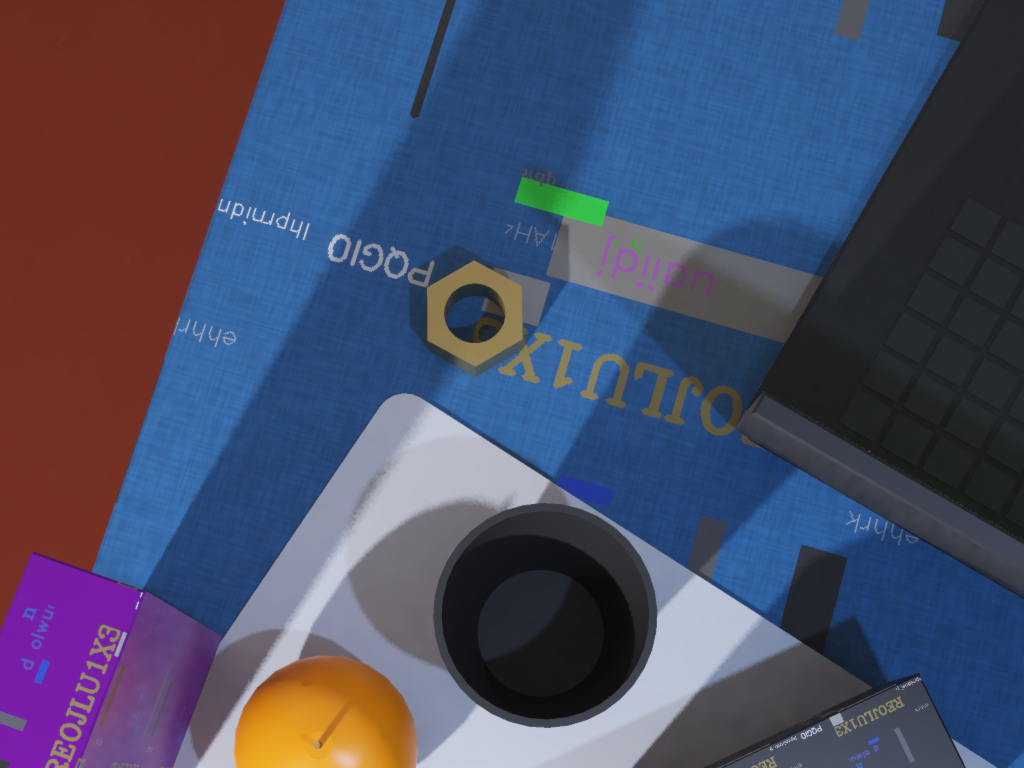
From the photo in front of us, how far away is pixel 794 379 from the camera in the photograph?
803 mm

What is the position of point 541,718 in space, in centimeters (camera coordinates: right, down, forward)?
(1.1, 11.9, 70.2)

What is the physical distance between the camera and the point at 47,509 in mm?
1590

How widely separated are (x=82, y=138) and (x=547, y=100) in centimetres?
90.2

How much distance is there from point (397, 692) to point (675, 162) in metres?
0.254

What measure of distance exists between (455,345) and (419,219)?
6.5 cm

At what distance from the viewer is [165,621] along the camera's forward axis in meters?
0.665

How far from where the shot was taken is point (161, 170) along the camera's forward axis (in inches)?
64.95

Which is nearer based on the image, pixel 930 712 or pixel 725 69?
pixel 930 712

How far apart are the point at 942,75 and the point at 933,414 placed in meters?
0.147

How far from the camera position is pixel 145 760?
2.346 feet

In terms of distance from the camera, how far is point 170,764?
771 millimetres

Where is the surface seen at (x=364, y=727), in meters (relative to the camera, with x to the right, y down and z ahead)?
(-0.054, 0.126, 0.723)

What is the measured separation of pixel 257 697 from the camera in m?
0.738

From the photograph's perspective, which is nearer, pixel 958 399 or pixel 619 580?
pixel 619 580

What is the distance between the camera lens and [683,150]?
0.835m

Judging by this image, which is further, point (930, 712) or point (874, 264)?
point (874, 264)

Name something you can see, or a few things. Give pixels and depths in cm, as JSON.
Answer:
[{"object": "nut", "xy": [463, 288], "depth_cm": 80.6}]
